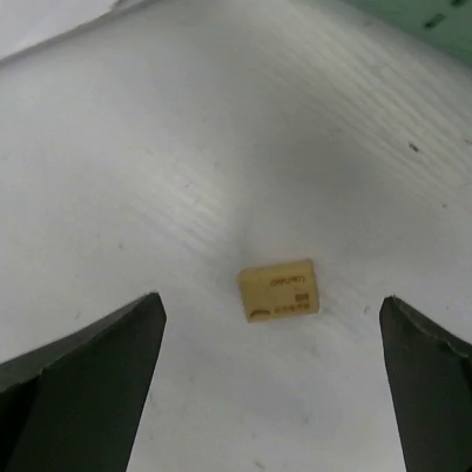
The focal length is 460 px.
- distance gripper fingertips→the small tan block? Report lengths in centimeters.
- About 4.8 centimetres.
